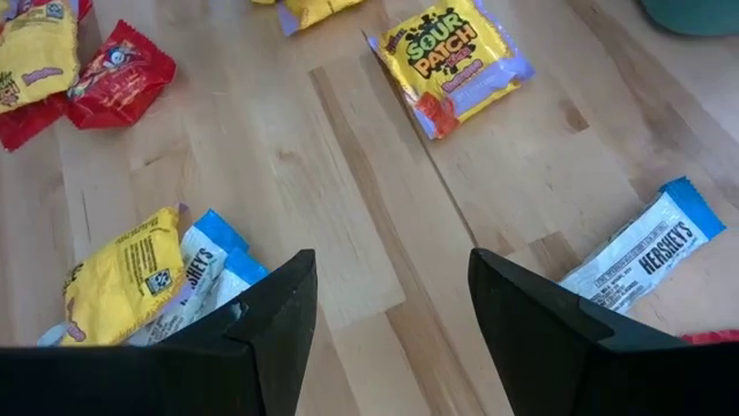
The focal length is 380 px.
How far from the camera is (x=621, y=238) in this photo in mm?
173

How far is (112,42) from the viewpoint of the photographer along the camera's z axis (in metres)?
0.260

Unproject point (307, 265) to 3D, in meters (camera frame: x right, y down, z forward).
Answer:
(-0.015, 0.014, 0.091)

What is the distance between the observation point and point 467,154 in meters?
0.213

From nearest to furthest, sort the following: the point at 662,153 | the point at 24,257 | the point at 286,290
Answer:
the point at 286,290
the point at 662,153
the point at 24,257

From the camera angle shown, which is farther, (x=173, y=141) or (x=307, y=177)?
(x=173, y=141)

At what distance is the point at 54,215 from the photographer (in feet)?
0.790

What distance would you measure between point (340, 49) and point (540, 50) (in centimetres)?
12.4

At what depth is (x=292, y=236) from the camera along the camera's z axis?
0.703ft

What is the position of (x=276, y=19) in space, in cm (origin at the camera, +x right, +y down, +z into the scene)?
(-6.4, -13.0, 26.0)

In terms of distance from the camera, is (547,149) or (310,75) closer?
(547,149)

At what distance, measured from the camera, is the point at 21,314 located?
8.84 inches

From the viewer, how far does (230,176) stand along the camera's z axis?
0.757 feet

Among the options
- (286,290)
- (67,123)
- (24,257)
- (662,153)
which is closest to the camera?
(286,290)

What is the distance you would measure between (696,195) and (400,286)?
0.490 ft

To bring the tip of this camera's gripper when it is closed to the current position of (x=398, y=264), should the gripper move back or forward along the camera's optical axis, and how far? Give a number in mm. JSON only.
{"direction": "forward", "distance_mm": 92}

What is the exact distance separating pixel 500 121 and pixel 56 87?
0.923 ft

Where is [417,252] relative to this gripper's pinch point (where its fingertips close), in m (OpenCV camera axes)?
(0.016, 0.006, 0.092)

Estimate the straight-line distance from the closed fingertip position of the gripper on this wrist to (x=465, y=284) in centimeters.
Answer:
9.6

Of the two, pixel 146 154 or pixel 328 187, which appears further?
pixel 146 154

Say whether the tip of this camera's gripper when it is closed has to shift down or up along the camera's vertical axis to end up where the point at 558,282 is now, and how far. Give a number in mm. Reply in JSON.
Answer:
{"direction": "down", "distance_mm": 20}

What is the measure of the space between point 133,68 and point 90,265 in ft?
0.436

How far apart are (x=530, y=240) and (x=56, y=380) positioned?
0.196 m

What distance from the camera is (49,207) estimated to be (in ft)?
0.798

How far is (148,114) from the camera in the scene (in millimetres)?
253

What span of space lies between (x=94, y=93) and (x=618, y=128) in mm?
317

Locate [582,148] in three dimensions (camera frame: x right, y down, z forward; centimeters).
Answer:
(11.7, -3.1, 20.4)
